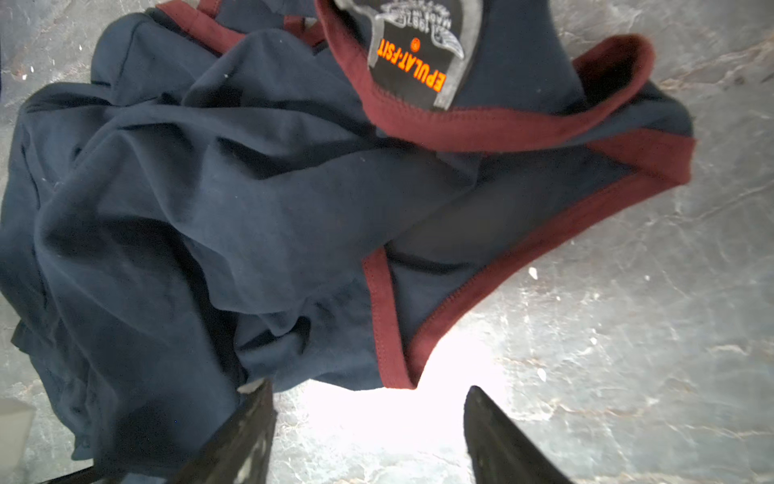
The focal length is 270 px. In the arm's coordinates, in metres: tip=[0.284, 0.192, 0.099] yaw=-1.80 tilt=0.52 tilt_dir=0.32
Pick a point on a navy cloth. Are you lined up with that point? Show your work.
Navy cloth: at (211, 185)
Where the gripper would land: (406, 324)
Gap right in the picture ≈ -0.099 m
Gap up in the picture ≈ 0.077 m
Picture right, in the arm's axes = (cos(yaw), sin(yaw)) = (cos(-1.80), sin(-1.80)) = (-0.227, -0.974)
Picture up, in the arm's axes = (-sin(yaw), cos(yaw)) = (0.974, -0.227)
Move = gap right × picture right + gap up × picture up = -0.099 × (-0.227, -0.974) + 0.077 × (0.974, -0.227) = (0.097, 0.079) m
Target = tip + move = (0.284, 0.192) + (0.097, 0.079) = (0.381, 0.271) m
Length of the move = √(0.097² + 0.079²) = 0.125 m
Lined up (within 0.02 m)? 0.125 ≥ 0.02, so no
